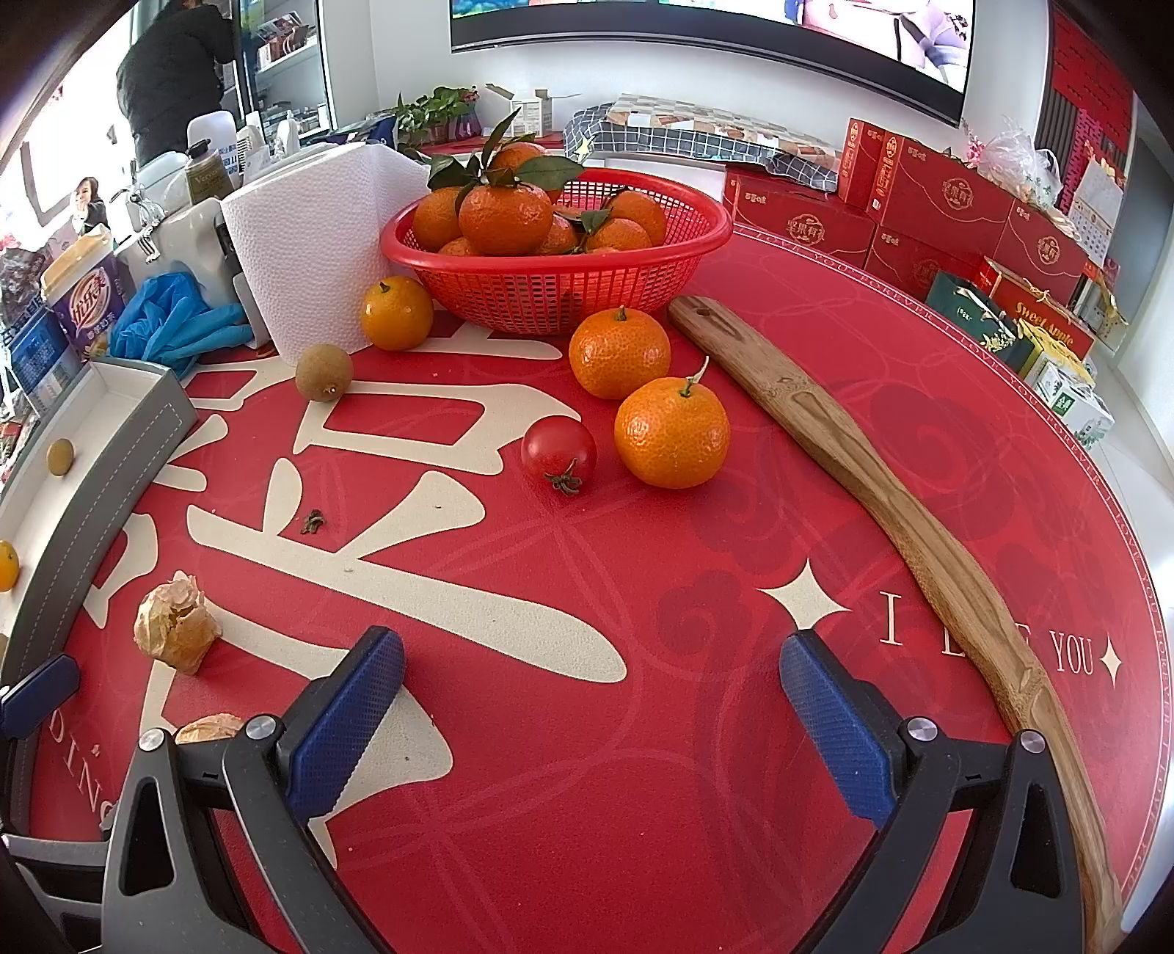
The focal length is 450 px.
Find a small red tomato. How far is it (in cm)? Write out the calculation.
Location: (556, 445)
Edges: (525, 435), (593, 468)
Size in pixels = sqrt((593 - 525)^2 + (468 - 435)^2) = 76 px
Physical size: about 2.3 cm
Distance from the camera = focal length * physical size / size in pixels = 450 * 2.3 / 76 = 13.6 cm
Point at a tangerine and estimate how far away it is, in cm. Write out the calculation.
Location: (621, 349)
Edges: (574, 376), (661, 325)
Size in pixels = sqrt((661 - 574)^2 + (376 - 325)^2) = 101 px
Physical size: about 3.6 cm
Distance from the camera = focal length * physical size / size in pixels = 450 * 3.6 / 101 = 16.0 cm
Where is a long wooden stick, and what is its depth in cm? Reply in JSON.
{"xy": [963, 597], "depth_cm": 11.0}
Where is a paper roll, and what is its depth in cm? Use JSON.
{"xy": [303, 227], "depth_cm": 13.7}
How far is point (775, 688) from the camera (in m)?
0.106
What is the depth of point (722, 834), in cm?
8.4
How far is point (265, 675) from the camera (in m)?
0.103
